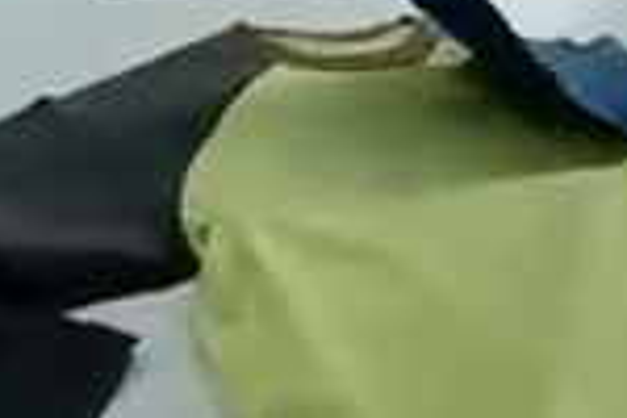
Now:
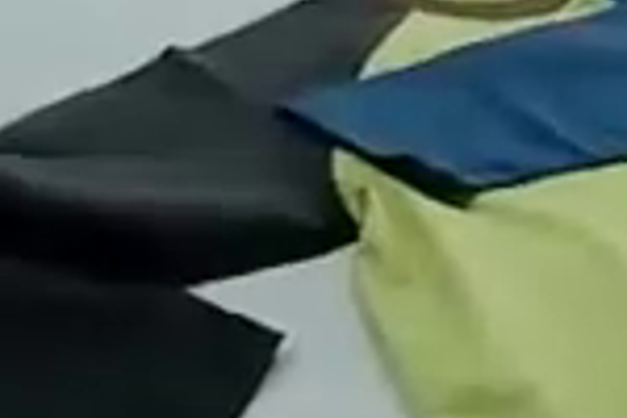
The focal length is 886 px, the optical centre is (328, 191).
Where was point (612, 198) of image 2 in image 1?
[443, 233]
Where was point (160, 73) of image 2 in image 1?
[31, 119]
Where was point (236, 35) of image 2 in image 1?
[104, 84]
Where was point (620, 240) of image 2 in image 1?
[449, 272]
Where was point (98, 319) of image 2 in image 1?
out of view
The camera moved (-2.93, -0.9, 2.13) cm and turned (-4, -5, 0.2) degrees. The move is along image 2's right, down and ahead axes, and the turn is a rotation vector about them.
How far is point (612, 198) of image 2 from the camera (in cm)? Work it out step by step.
Match in image 1: (443, 233)
Lens distortion: too large to triangulate
Depth ≈ 34.5 cm
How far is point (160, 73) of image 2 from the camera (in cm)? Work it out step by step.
Match in image 1: (31, 119)
Lens distortion: too large to triangulate
Depth ≈ 39.5 cm
